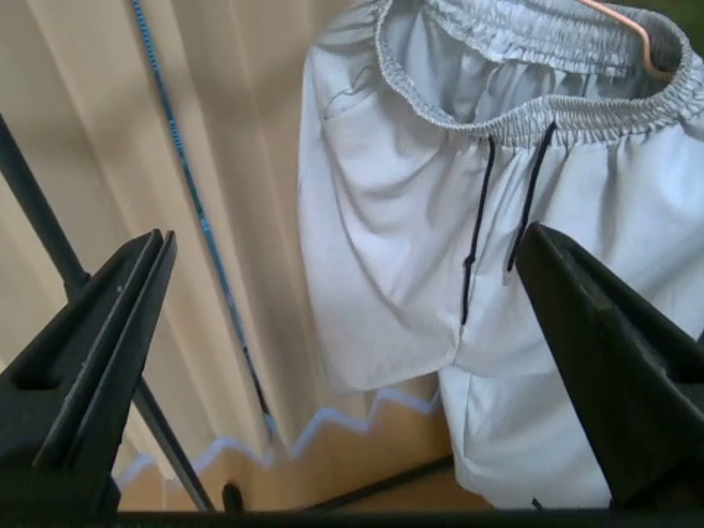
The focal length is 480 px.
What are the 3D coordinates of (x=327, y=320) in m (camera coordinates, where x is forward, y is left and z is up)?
(0.716, 0.040, -0.083)

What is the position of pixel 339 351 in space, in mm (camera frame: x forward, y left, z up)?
(745, 23, -135)

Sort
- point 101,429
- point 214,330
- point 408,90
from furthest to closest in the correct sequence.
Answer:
point 214,330 > point 408,90 > point 101,429

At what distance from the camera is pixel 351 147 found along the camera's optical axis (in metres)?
0.516

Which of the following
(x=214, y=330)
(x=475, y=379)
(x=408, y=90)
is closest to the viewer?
(x=408, y=90)

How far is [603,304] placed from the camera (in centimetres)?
12.5

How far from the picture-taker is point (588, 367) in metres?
0.127

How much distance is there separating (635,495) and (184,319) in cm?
83.6

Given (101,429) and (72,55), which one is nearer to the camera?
(101,429)

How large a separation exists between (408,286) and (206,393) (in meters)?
0.647

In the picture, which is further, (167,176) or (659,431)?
(167,176)

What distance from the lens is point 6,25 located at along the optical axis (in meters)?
0.498

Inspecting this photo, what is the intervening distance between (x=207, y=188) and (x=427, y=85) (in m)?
0.330

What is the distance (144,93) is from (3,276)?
390 mm

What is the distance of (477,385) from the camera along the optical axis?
71.0 cm

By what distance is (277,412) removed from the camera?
103.9 centimetres

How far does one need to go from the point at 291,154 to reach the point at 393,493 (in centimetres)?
78.7

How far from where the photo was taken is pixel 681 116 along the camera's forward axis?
347 mm

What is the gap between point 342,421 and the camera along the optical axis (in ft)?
3.916

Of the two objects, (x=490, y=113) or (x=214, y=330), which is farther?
(x=214, y=330)

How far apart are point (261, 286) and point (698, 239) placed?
0.601 metres

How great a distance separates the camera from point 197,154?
604 mm

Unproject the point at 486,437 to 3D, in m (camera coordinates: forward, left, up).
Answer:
(0.715, -0.192, -0.253)
